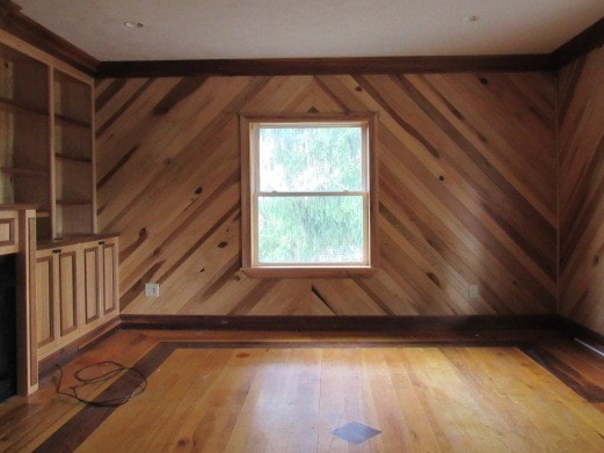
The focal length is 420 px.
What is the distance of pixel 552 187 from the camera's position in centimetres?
376

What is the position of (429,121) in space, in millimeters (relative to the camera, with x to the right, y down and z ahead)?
(1179, -974, 3818)

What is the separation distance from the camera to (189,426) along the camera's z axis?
238 centimetres

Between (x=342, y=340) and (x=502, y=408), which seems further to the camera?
(x=342, y=340)

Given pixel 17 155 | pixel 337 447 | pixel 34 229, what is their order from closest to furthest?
1. pixel 337 447
2. pixel 34 229
3. pixel 17 155

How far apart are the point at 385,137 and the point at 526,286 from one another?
190 centimetres

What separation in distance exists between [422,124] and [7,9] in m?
3.22

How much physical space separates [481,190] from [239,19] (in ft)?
8.30

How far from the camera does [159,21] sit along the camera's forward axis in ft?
10.1

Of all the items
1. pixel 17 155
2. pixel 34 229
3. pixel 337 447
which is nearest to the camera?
pixel 337 447

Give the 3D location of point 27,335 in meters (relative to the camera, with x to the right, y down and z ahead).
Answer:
(-1.69, 0.67, 2.77)

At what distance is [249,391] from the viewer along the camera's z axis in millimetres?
2779

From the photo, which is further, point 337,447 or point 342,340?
point 342,340

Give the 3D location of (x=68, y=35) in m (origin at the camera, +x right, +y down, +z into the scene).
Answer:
(-1.80, -1.49, 3.36)

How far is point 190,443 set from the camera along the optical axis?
2221 mm

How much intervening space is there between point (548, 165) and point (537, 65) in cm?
91

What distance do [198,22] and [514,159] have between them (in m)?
2.91

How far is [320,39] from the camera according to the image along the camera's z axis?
3.37 metres

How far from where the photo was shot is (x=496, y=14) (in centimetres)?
285

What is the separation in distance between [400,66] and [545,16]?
1221 mm

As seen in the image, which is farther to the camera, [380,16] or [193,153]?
[193,153]

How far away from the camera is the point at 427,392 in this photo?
2.67m

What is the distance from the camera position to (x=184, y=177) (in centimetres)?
404
